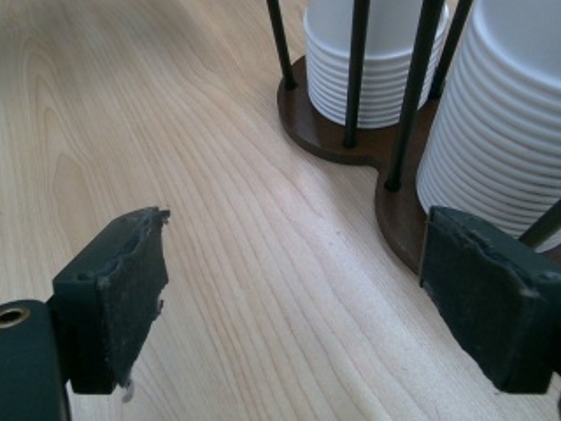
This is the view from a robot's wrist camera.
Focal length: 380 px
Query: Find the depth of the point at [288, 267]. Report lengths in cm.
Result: 20.4 cm
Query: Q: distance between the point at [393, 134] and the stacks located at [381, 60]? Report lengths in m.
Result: 0.051 m
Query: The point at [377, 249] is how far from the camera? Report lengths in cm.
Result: 20.4 cm
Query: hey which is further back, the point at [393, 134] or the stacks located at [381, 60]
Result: the point at [393, 134]
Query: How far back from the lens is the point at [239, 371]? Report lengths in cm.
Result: 18.0 cm
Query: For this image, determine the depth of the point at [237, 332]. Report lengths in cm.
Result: 18.9 cm
